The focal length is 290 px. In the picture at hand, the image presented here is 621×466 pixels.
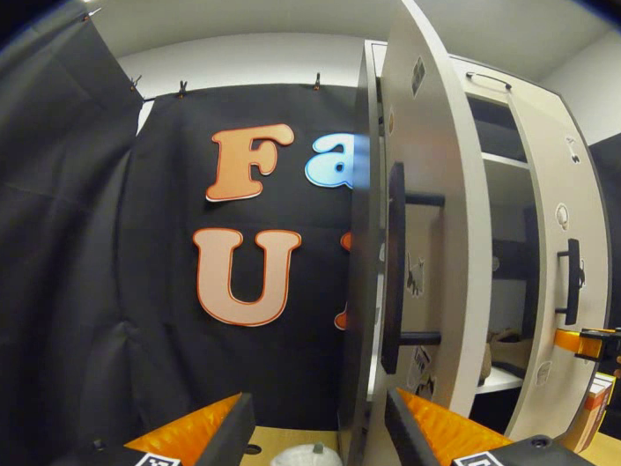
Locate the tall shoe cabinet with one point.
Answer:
(462, 210)

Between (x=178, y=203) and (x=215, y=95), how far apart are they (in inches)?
21.15

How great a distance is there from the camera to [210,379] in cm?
74.0

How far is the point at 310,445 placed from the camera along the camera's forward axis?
14.26 inches

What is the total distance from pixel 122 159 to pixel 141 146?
10.3 cm

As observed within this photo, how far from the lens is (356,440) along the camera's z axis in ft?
1.040

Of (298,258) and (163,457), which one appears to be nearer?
(163,457)

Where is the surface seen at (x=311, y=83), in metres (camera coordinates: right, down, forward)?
(-0.002, -0.689, 0.988)

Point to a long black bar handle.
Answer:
[392, 269]

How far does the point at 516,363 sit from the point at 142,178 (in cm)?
113.7

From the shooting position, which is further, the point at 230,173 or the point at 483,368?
the point at 230,173

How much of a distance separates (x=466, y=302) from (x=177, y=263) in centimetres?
83.6

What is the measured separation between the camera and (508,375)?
0.379 meters

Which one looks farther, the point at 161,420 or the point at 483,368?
the point at 161,420

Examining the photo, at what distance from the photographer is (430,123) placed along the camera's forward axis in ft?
0.655

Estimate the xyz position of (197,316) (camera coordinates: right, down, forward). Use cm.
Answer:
(-34.6, 27.9, 77.1)

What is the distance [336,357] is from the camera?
716mm

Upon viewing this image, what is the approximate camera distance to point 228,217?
0.808m

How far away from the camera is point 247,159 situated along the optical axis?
2.788 feet
